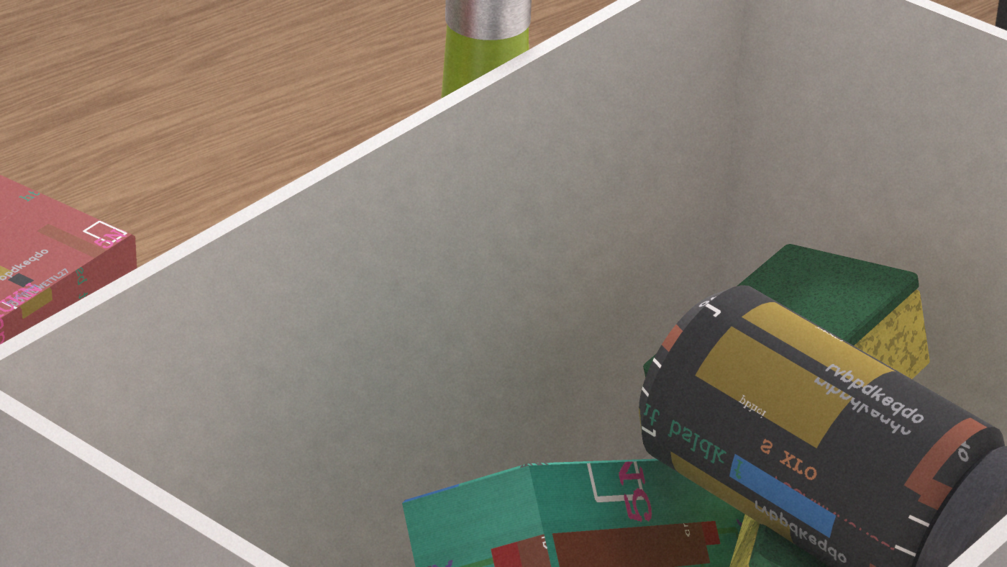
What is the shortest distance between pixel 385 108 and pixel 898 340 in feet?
7.320

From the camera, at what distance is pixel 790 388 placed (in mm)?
809

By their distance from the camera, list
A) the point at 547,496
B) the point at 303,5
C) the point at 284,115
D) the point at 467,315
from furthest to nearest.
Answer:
the point at 303,5 → the point at 284,115 → the point at 467,315 → the point at 547,496

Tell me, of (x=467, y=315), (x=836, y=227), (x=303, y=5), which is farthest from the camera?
(x=303, y=5)

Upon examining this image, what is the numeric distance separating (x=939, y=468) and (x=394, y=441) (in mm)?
232

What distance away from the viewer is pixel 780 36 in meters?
1.014

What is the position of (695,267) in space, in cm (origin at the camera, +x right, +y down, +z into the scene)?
(7.5, -0.6, 107.1)

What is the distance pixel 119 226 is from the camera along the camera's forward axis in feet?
9.659

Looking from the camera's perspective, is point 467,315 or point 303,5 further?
point 303,5

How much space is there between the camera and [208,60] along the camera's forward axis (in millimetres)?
3244

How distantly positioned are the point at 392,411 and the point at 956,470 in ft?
0.751

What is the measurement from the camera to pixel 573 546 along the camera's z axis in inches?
31.99

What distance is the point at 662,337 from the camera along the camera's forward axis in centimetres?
107.2

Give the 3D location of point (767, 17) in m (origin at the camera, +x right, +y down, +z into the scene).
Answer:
(0.098, -0.098, 1.015)

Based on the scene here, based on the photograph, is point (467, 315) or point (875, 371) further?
point (467, 315)

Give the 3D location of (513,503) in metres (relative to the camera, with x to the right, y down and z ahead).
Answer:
(0.003, 0.065, 0.807)

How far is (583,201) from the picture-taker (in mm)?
986

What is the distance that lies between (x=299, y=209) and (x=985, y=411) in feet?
1.003

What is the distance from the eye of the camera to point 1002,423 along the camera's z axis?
1022 millimetres

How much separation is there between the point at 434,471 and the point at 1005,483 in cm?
25.8

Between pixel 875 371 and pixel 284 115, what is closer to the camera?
pixel 875 371

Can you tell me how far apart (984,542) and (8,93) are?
8.396ft

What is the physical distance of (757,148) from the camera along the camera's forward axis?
1.046 metres
